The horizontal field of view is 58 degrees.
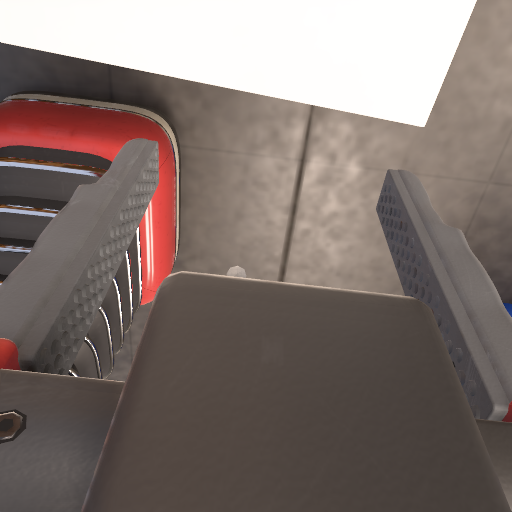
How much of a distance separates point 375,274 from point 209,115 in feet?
2.273

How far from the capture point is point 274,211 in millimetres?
1304

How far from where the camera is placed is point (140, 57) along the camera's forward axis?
14.49 inches

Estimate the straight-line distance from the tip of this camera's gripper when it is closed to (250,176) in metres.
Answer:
1.093

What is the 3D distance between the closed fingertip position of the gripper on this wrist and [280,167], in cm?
107.9

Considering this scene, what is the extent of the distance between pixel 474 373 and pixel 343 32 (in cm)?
32.7

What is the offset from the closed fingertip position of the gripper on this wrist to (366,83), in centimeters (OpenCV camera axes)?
(8.5, -11.1, 20.6)

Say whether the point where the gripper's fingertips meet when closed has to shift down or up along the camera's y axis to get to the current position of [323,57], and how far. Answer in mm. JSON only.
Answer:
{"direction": "up", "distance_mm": 128}

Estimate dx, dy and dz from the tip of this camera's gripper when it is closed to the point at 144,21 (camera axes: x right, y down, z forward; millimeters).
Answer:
(-91, -152, 186)

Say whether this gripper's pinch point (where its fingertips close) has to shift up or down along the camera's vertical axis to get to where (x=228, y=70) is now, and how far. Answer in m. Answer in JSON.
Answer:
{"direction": "up", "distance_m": 0.122}

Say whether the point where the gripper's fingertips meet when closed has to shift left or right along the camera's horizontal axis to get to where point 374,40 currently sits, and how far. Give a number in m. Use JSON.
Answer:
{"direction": "right", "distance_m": 0.086}

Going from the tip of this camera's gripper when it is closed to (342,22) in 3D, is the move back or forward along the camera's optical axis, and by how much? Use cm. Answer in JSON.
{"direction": "forward", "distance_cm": 18.1}

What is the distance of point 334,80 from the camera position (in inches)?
14.63

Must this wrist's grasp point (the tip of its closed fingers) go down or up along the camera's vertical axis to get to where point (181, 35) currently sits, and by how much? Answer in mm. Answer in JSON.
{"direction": "up", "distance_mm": 143}

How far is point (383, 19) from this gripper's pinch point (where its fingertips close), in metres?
0.249

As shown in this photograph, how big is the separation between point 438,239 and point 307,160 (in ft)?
3.659

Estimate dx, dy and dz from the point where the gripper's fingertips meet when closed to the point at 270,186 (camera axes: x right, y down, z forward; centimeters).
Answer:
(3.5, -16.2, 109.2)

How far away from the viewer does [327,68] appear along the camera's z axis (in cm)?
36.6

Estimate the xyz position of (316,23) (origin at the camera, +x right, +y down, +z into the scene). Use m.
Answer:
(0.046, -0.177, 0.348)

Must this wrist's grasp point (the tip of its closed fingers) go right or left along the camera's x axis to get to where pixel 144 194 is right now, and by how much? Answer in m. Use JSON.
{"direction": "left", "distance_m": 0.042}
